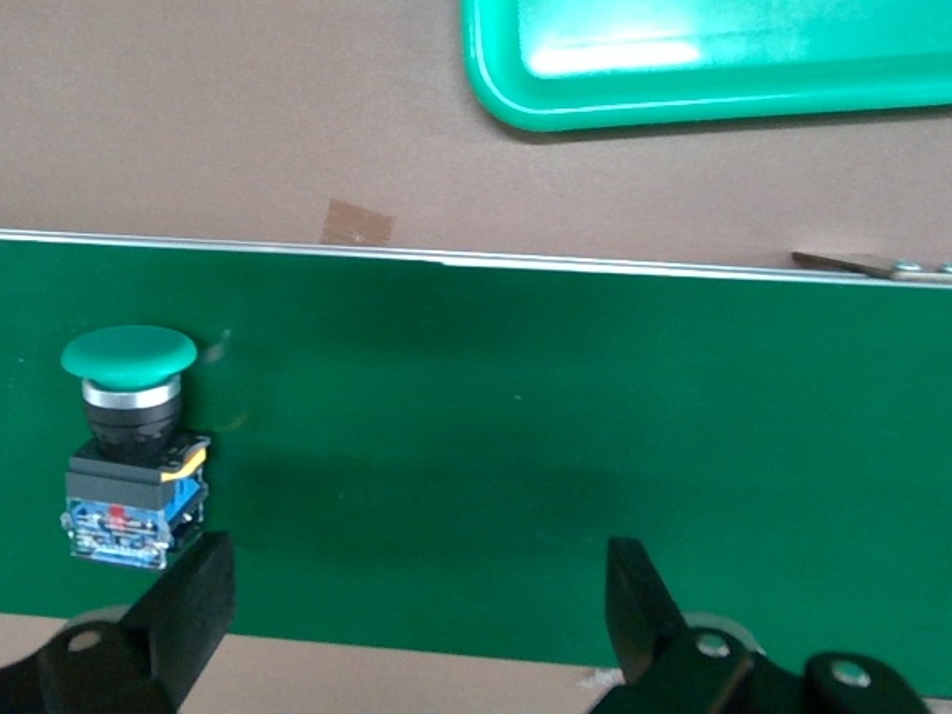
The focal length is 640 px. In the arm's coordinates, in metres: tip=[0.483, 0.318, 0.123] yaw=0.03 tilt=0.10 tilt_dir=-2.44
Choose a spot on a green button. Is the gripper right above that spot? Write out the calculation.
Green button: at (129, 443)
Going straight down, the gripper lands at: (449, 461)
Gap right in the picture ≈ -0.103 m
Gap up in the picture ≈ 0.014 m
Picture right, in the arm's axes = (cos(yaw), sin(yaw)) = (cos(0.03), sin(0.03)) = (1.000, 0.030)
Picture up, in the arm's axes = (-sin(yaw), cos(yaw)) = (-0.030, 1.000)
Move = gap right × picture right + gap up × picture up = -0.103 × (1.000, 0.030) + 0.014 × (-0.030, 1.000) = (-0.103, 0.011) m
Target = tip + move = (0.483, 0.318) + (-0.103, 0.011) = (0.380, 0.329) m
Distance to move = √((-0.103)² + 0.011²) = 0.104 m
Lined up (within 0.02 m)? 0.104 ≥ 0.02, so no
